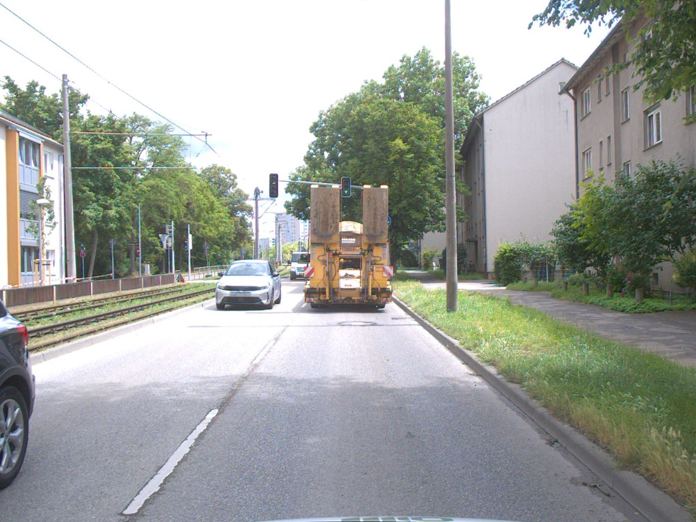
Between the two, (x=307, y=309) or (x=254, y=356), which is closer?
(x=254, y=356)

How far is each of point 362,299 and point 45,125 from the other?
1317 inches

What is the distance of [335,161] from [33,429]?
153 feet

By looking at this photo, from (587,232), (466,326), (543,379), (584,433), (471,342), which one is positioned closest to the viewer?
(584,433)

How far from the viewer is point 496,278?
4203cm

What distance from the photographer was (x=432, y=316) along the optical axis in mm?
16033

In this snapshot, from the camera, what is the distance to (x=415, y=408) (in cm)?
726

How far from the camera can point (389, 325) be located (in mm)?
16104

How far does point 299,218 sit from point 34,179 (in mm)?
18417

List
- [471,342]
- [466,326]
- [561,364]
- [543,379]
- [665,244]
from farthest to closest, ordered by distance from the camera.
1. [665,244]
2. [466,326]
3. [471,342]
4. [561,364]
5. [543,379]

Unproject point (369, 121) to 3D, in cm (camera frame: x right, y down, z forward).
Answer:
(126, -765, 4024)

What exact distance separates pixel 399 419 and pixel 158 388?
3174 mm

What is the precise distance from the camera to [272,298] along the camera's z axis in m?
21.5

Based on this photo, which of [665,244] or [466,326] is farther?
[665,244]

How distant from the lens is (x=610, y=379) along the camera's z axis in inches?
291

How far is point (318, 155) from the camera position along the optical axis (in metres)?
50.9

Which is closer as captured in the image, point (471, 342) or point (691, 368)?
point (691, 368)

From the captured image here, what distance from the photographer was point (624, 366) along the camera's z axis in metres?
7.90

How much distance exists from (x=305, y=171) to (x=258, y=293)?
28687 mm

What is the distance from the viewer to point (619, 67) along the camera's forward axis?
6888 millimetres

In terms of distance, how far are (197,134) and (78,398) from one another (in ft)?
93.6

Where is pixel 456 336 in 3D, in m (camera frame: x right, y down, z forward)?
(1.95, 1.28, 12.60)

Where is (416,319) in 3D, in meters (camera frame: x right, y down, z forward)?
(1.72, 1.40, 17.63)
